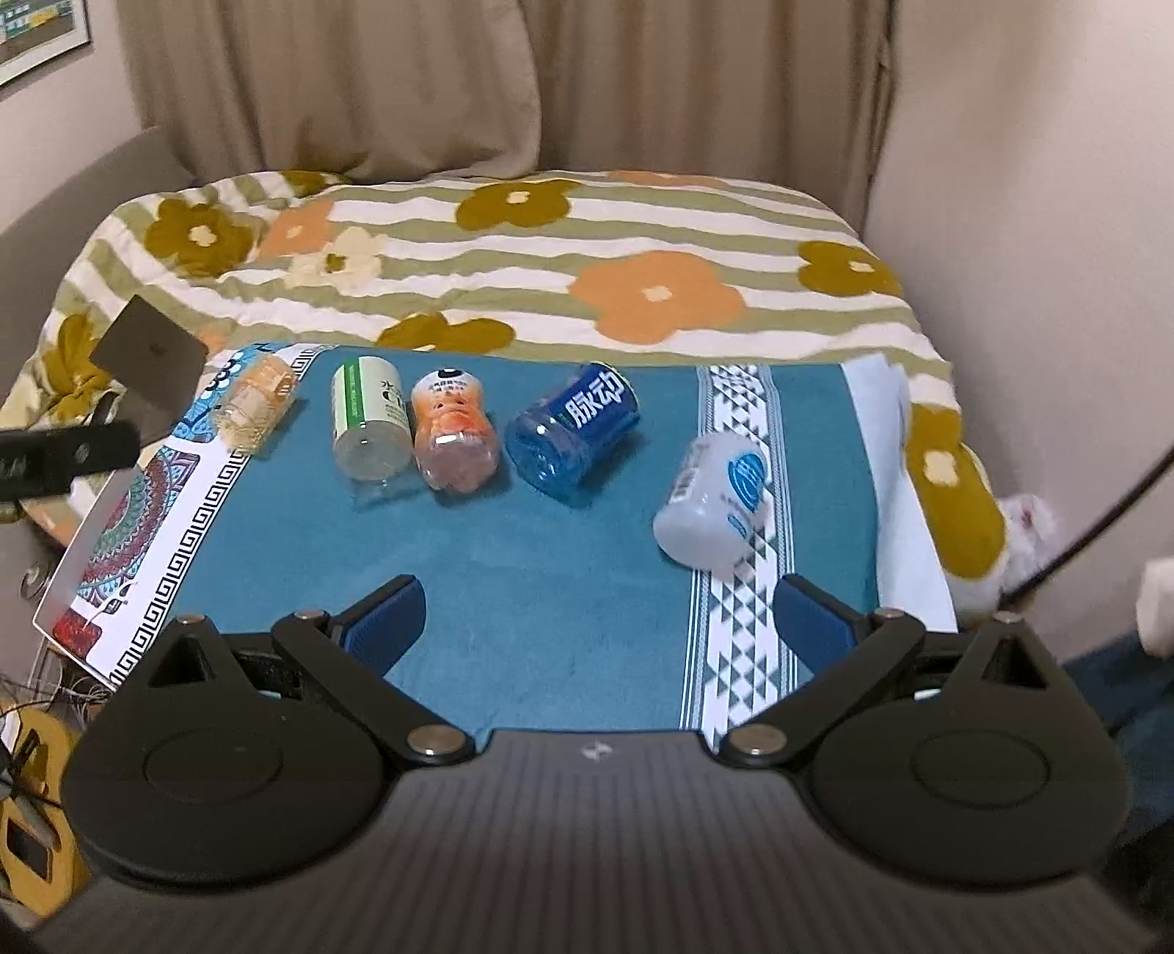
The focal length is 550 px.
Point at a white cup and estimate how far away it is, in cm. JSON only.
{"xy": [708, 500], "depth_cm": 31.8}
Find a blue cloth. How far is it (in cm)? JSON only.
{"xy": [557, 587], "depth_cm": 34.7}
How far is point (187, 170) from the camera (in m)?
1.26
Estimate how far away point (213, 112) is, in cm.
112.9
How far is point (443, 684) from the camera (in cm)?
30.3
